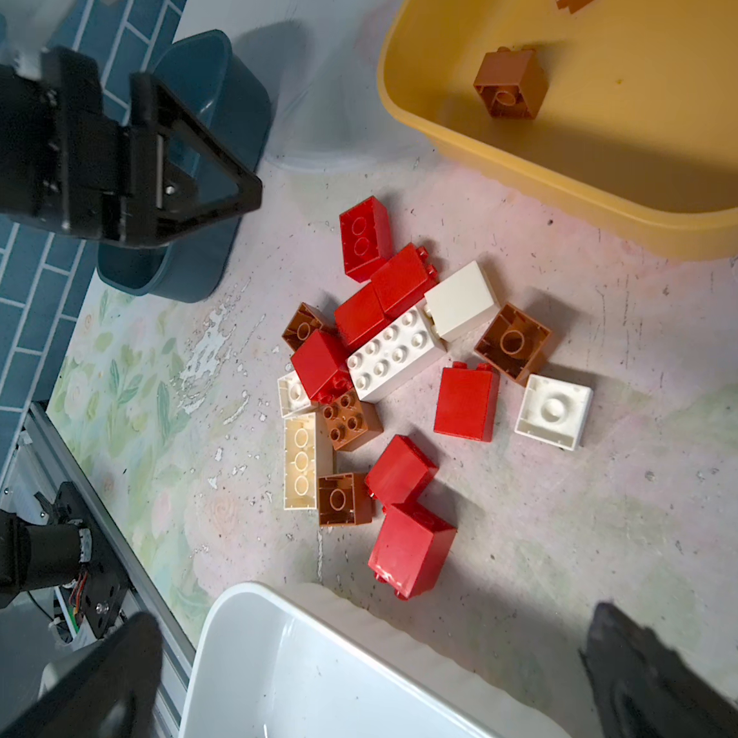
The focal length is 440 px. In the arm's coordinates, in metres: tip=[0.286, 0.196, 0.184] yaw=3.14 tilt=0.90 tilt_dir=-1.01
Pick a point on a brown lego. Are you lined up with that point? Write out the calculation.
Brown lego: pixel (513, 340)
Spot straight below the gripper: (546, 550)
Offset right in the picture ~ -0.003 m
Offset up in the picture ~ 0.108 m
Picture right, in the arm's axes = (cos(yaw), sin(yaw)) = (cos(3.14), sin(3.14)) = (-1.000, 0.002)
Picture up, in the arm's axes = (-sin(yaw), cos(yaw)) = (-0.002, -1.000)
Move = offset right * picture right + offset up * picture up = -0.003 * (-1.000, 0.002) + 0.108 * (-0.002, -1.000) = (0.003, -0.108) m
New position = tip + move = (0.286, 0.196) + (0.003, -0.108) = (0.289, 0.088) m
Distance to move = sqrt(0.003**2 + (-0.108)**2) = 0.108 m
Lined up (within 0.02 m)? 0.108 >= 0.02, so no
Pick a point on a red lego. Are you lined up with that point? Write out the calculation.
Red lego: pixel (469, 386)
Spot straight below the gripper: (546, 550)
Offset right in the picture ~ -0.030 m
Offset up in the picture ~ 0.086 m
Picture right, in the arm's axes = (cos(yaw), sin(yaw)) = (cos(3.14), sin(3.14)) = (-1.000, 0.002)
Picture up, in the arm's axes = (-sin(yaw), cos(yaw)) = (-0.002, -1.000)
Move = offset right * picture right + offset up * picture up = -0.030 * (-1.000, 0.002) + 0.086 * (-0.002, -1.000) = (0.030, -0.086) m
New position = tip + move = (0.286, 0.196) + (0.030, -0.086) = (0.316, 0.110) m
Distance to move = sqrt(0.030**2 + (-0.086)**2) = 0.091 m
Lined up (within 0.02 m)? 0.091 >= 0.02, so no
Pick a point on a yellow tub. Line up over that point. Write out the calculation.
Yellow tub: pixel (728, 87)
Spot straight below the gripper: (546, 550)
Offset right in the picture ~ 0.112 m
Offset up in the picture ~ 0.215 m
Picture right, in the arm's axes = (cos(yaw), sin(yaw)) = (cos(3.14), sin(3.14)) = (-1.000, 0.002)
Picture up, in the arm's axes = (-sin(yaw), cos(yaw)) = (-0.002, -1.000)
Move = offset right * picture right + offset up * picture up = 0.112 * (-1.000, 0.002) + 0.215 * (-0.002, -1.000) = (-0.112, -0.215) m
New position = tip + move = (0.286, 0.196) + (-0.112, -0.215) = (0.174, -0.019) m
Distance to move = sqrt((-0.112)**2 + (-0.215)**2) = 0.242 m
Lined up before the move (within 0.02 m)? 0.242 >= 0.02, so no
